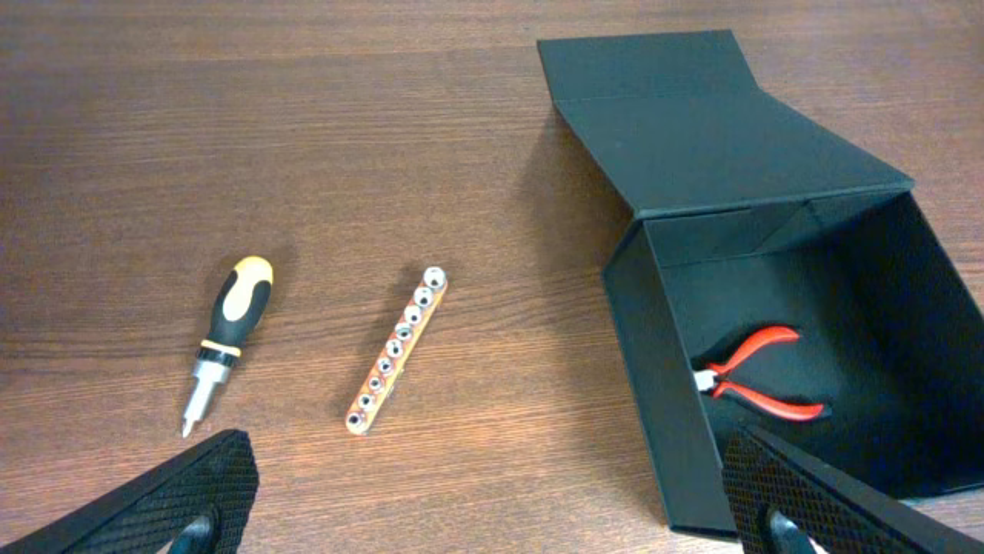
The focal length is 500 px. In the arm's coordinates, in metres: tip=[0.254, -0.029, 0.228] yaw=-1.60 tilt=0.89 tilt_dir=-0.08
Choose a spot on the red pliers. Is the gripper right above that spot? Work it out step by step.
Red pliers: pixel (787, 410)
Spot straight below the gripper: (465, 491)
Error right in the image ≈ 0.216 m
Error up in the image ≈ 0.051 m
Image right, in the arm's axes = (cos(yaw), sin(yaw)) = (cos(-1.60), sin(-1.60)) = (-0.029, -1.000)
Image up, in the arm's axes = (-sin(yaw), cos(yaw)) = (1.000, -0.029)
Move = error right · image right + error up · image up = 0.216 · (-0.029, -1.000) + 0.051 · (1.000, -0.029) = (0.045, -0.217) m
Goal = tip + move = (0.254, -0.029) + (0.045, -0.217) = (0.299, -0.246) m
Distance to move = √(0.045² + (-0.217)²) = 0.222 m
Lined up (within 0.02 m)? 0.222 ≥ 0.02, so no
